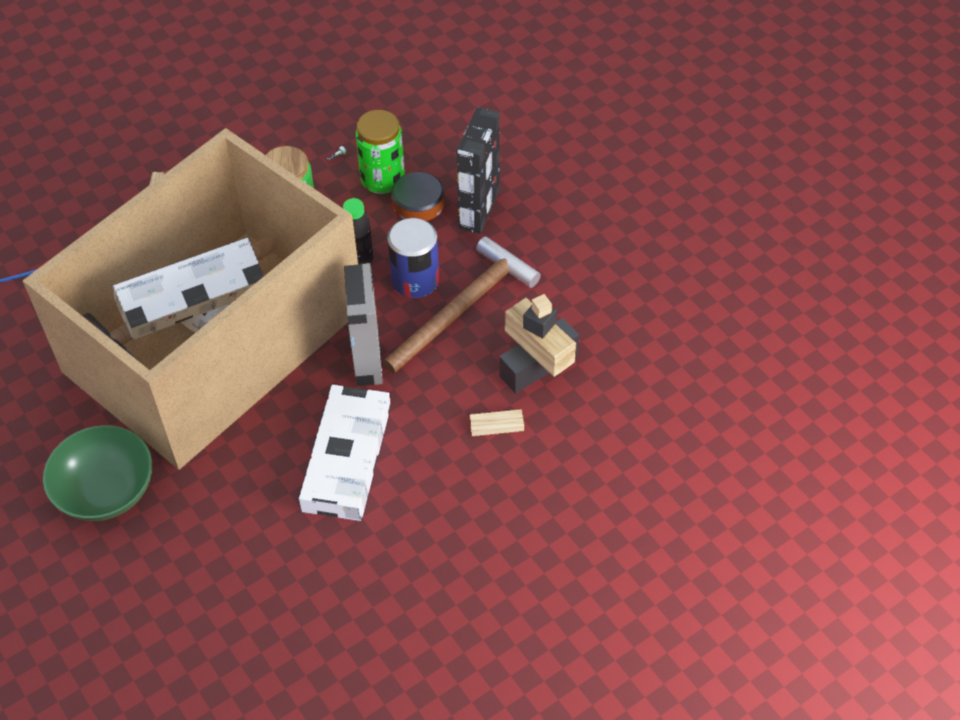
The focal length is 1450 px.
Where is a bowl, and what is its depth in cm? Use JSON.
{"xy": [98, 473], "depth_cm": 205.3}
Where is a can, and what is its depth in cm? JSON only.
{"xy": [413, 257], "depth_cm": 215.0}
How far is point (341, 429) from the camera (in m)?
2.053
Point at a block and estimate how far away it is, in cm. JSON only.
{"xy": [544, 349], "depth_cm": 205.8}
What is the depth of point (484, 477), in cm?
204.9
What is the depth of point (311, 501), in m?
1.989
